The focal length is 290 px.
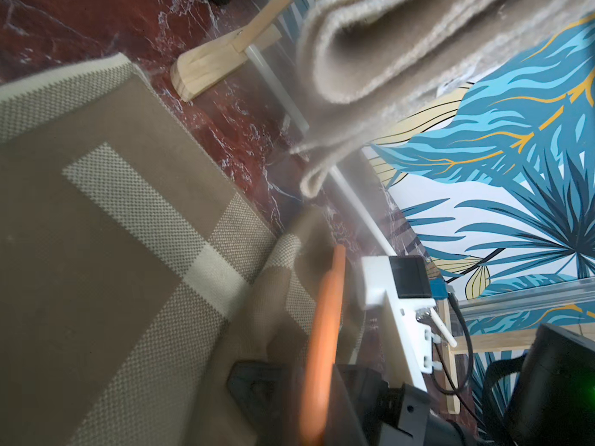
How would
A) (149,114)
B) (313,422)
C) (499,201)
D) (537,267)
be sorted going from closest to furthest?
1. (313,422)
2. (149,114)
3. (499,201)
4. (537,267)

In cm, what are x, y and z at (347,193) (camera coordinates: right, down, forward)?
(6.9, -3.8, 38.9)

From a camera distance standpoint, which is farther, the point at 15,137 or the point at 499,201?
the point at 499,201

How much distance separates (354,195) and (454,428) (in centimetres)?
27.5

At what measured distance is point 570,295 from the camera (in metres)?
0.635

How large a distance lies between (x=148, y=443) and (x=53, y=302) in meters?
0.081

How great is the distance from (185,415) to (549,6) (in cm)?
26.4

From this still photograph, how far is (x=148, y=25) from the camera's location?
0.238 m

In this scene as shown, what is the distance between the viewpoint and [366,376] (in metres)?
0.162

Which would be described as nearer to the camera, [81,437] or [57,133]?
[81,437]

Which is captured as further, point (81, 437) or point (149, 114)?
point (149, 114)

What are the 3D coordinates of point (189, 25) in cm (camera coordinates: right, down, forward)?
(-10.4, -17.9, 27.6)

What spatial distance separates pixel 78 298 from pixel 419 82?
20.0 centimetres

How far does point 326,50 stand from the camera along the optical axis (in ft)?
0.495

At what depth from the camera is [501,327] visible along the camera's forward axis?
70.7 centimetres

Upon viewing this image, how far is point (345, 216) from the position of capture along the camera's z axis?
405mm

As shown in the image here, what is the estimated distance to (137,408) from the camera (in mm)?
152

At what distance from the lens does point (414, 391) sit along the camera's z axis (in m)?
0.140

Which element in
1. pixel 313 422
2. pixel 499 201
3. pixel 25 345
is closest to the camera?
pixel 313 422

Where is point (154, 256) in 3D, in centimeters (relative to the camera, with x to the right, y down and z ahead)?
(-8.7, 1.9, 18.0)

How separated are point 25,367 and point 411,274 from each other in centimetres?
20.7

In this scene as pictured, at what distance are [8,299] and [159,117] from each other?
0.134 m

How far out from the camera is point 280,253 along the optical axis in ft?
0.817
